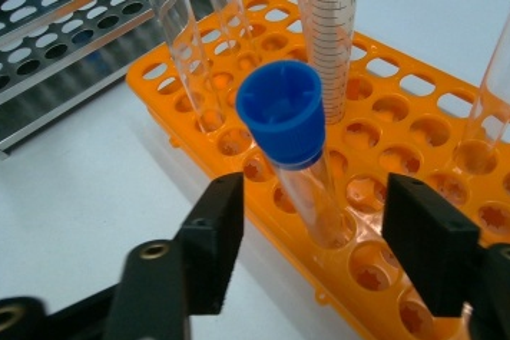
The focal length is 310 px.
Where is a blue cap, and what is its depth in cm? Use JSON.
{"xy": [278, 102], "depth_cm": 6.5}
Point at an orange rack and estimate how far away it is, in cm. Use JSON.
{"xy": [396, 134], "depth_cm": 14.8}
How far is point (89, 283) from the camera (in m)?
0.182
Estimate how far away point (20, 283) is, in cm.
18.9
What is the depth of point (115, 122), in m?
0.254
